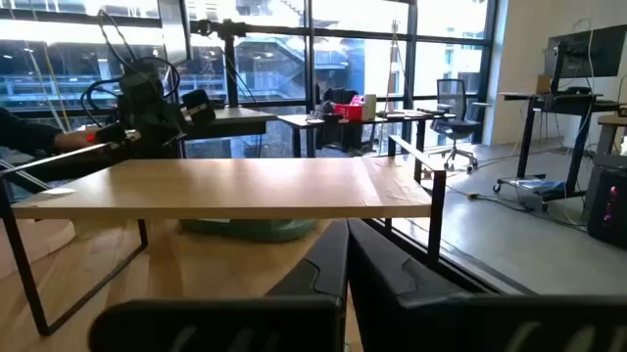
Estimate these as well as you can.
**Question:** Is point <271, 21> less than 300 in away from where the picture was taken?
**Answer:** Yep.

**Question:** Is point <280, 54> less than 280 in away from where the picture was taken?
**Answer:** Yep.

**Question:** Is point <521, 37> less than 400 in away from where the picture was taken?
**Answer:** Yep.

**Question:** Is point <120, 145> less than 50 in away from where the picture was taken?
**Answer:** Yep.

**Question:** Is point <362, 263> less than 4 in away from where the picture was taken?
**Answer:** Yep.

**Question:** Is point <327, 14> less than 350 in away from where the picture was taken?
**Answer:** Yep.

